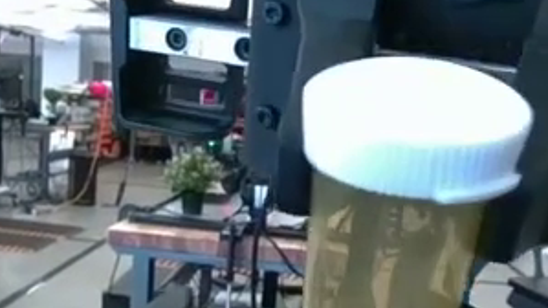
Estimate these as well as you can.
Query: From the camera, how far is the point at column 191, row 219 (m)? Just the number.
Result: 1.87
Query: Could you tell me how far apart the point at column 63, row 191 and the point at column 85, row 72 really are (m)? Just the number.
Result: 1.08
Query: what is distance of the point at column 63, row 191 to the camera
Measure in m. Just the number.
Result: 5.27
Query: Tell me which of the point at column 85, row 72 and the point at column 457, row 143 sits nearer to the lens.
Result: point at column 457, row 143
